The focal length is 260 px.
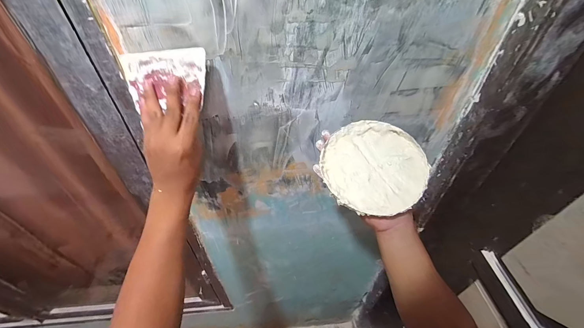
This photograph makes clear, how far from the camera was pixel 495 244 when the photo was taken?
0.54 m

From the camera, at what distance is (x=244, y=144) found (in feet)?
1.62

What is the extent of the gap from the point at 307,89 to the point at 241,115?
124 millimetres

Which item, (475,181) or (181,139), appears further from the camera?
(475,181)

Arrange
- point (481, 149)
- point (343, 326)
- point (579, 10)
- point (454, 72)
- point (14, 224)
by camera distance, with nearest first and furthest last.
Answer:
1. point (579, 10)
2. point (454, 72)
3. point (481, 149)
4. point (14, 224)
5. point (343, 326)

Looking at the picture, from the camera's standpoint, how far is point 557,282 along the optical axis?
0.42m

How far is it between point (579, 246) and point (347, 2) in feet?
1.62

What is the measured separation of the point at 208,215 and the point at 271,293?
56.0 cm

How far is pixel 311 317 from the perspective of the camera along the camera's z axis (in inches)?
49.03

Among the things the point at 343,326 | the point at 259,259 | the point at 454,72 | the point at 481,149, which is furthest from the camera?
the point at 343,326

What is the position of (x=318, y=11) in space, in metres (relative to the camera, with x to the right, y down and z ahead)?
(0.036, -0.207, 0.346)

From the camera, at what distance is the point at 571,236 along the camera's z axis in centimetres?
39.1

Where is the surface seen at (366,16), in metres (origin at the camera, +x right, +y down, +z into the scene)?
(0.103, -0.204, 0.354)

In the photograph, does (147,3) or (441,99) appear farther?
(441,99)

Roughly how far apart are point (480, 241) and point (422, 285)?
0.30 meters

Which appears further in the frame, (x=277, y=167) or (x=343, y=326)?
(x=343, y=326)

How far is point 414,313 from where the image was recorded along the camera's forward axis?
1.269 ft

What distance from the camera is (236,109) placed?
440mm

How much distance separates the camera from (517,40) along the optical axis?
0.36 meters

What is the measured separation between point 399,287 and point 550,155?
0.34m

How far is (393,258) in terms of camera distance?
1.212 feet

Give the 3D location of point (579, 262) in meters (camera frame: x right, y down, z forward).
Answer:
(0.433, 0.149, 0.385)

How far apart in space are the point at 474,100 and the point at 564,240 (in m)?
0.26
